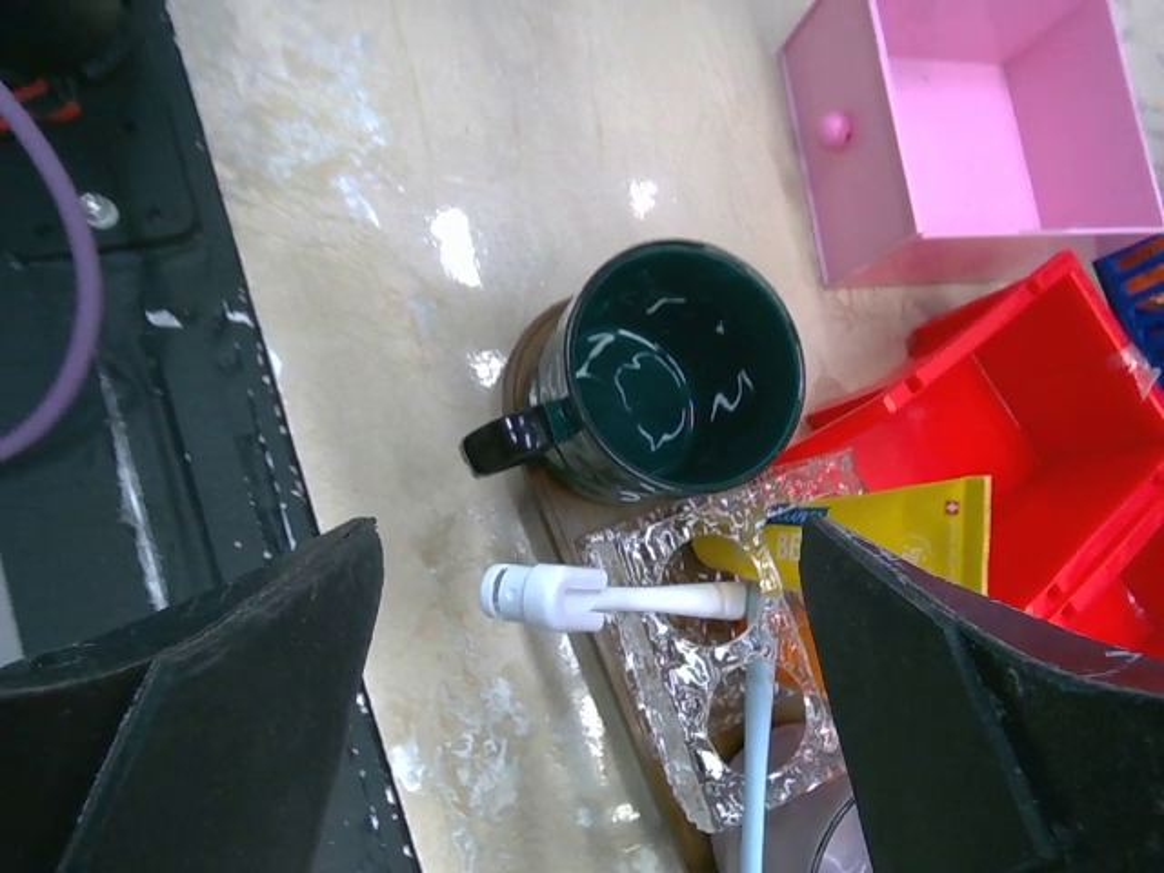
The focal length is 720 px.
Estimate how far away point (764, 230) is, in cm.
39.1
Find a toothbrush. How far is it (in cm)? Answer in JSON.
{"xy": [564, 599], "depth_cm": 16.6}
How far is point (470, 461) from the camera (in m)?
0.239
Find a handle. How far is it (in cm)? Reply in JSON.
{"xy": [519, 437], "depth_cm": 23.5}
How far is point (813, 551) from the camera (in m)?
0.140
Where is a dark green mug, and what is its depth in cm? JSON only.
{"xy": [668, 381], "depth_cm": 31.7}
